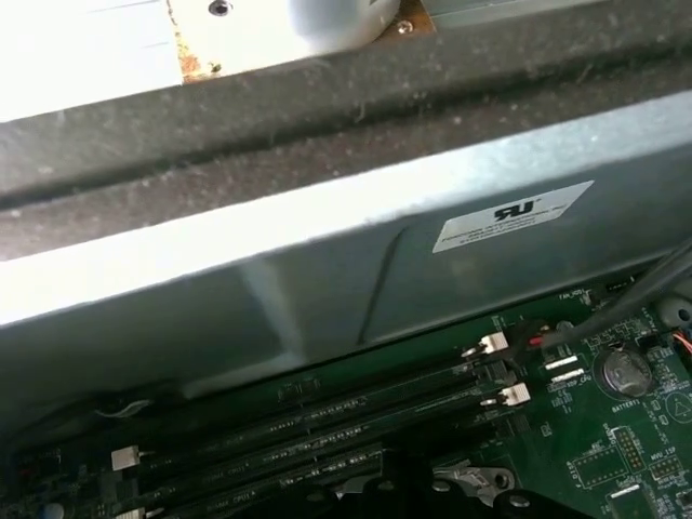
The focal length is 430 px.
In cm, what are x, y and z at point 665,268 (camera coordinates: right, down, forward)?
(9.0, 0.1, 11.9)

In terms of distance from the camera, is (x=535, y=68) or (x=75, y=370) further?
(x=75, y=370)

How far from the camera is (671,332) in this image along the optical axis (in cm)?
18.4

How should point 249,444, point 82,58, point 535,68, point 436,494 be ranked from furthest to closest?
point 82,58 → point 249,444 → point 436,494 → point 535,68

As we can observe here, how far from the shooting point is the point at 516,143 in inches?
1.61

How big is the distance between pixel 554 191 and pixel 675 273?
6.7 cm

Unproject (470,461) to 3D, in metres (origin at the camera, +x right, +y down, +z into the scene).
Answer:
(0.049, 0.077, 0.167)

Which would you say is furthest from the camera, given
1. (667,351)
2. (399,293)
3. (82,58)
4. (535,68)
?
(82,58)

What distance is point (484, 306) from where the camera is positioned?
183 mm

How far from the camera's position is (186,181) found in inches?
1.49

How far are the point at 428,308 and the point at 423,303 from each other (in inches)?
0.44

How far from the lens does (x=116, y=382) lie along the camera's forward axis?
0.129 metres

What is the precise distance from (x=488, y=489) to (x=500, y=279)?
0.086 metres

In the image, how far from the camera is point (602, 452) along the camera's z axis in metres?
0.171

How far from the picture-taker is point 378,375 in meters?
0.177

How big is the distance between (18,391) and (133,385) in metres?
0.035

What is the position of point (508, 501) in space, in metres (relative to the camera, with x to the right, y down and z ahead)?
(0.035, 0.051, 0.091)

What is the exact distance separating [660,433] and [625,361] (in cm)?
3.1

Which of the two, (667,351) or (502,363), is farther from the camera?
(667,351)

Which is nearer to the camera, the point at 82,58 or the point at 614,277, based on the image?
the point at 614,277

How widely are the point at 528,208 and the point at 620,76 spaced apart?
4.1cm

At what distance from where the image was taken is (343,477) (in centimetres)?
16.3

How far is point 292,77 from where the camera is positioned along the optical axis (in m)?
0.040
